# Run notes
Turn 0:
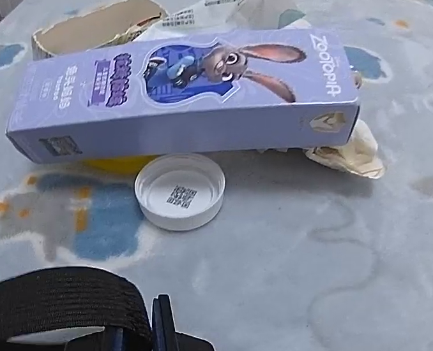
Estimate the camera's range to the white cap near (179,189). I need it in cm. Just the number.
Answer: 18.3
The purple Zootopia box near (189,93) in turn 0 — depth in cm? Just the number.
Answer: 15.0
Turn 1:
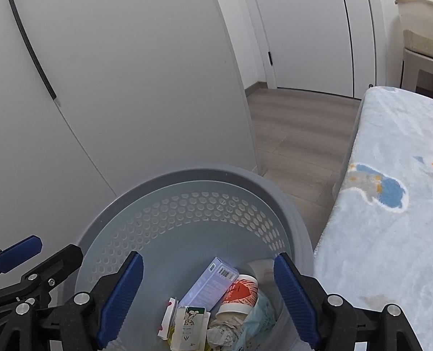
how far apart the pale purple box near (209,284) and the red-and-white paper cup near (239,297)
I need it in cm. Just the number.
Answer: 5.5
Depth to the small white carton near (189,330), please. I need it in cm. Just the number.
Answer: 27.7
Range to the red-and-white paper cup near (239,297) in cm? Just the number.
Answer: 31.3
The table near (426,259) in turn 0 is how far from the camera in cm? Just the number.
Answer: 15.6
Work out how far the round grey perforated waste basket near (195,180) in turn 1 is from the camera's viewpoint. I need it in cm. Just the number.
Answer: 27.8
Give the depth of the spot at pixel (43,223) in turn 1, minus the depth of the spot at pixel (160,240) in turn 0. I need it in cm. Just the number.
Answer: 18.6
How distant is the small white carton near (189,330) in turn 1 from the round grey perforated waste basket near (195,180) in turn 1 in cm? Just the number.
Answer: 22.9
